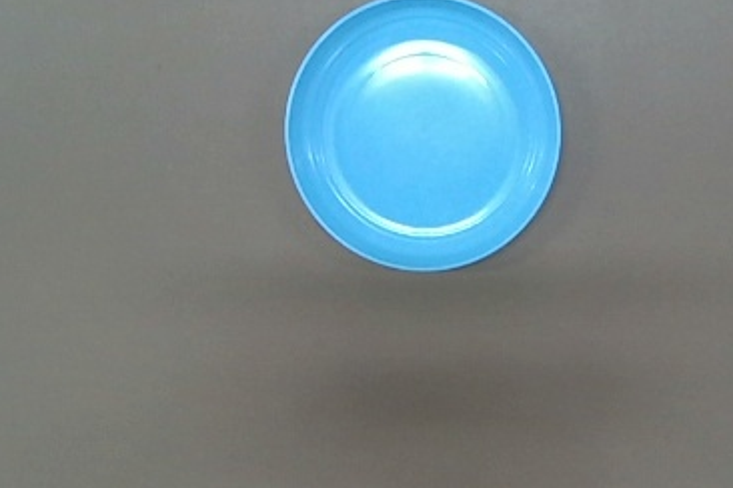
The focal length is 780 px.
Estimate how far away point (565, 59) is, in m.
0.563
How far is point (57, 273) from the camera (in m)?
0.609
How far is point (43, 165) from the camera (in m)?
0.593
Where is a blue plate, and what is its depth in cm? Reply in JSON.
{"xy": [423, 133], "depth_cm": 57.1}
